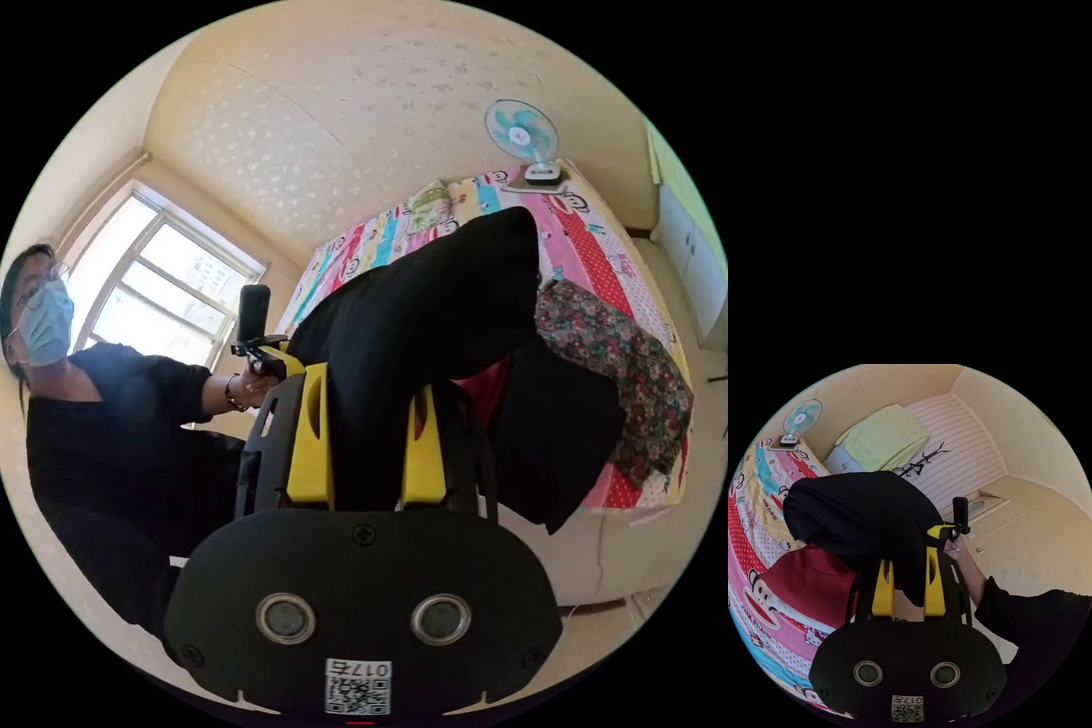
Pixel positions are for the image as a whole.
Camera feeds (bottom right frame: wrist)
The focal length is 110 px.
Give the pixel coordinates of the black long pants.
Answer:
(856,511)

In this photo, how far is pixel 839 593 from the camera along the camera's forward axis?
1.036ft

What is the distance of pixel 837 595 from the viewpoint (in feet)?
1.01

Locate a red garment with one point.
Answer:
(811, 584)

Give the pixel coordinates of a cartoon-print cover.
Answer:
(754,515)

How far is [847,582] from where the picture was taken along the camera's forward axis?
0.36 metres

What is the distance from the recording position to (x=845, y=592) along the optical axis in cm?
33.7

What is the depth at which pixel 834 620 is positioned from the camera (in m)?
0.28
